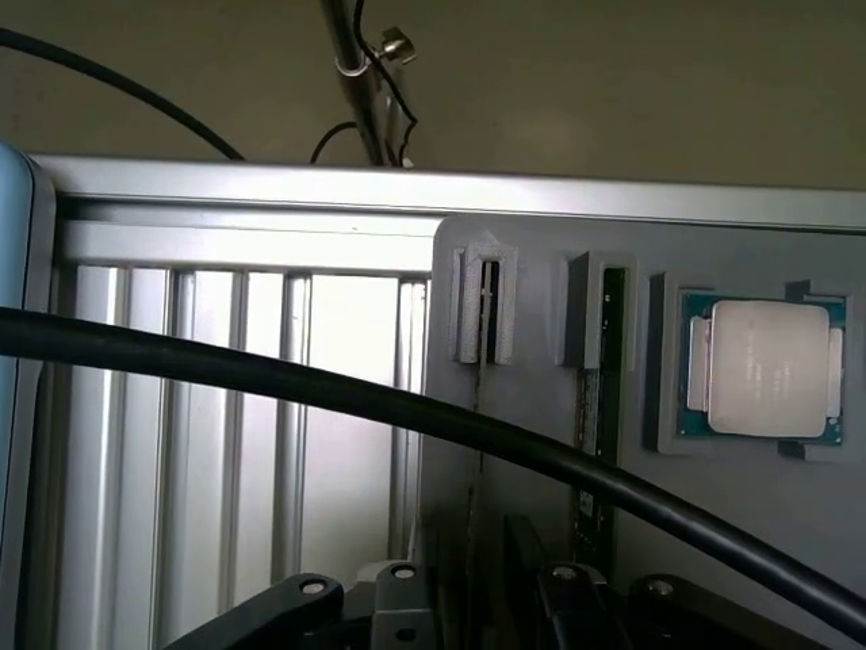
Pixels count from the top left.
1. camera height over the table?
18.7 centimetres
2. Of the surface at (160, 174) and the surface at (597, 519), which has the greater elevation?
the surface at (597, 519)
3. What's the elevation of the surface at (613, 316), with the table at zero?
3.4 centimetres
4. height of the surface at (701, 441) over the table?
2.4 centimetres
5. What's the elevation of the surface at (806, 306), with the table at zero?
2.8 centimetres
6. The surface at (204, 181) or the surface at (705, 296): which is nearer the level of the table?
the surface at (204, 181)
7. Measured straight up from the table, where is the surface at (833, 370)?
2.8 centimetres
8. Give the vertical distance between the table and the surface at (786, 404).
2.9 centimetres
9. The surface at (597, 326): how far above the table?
3.4 centimetres
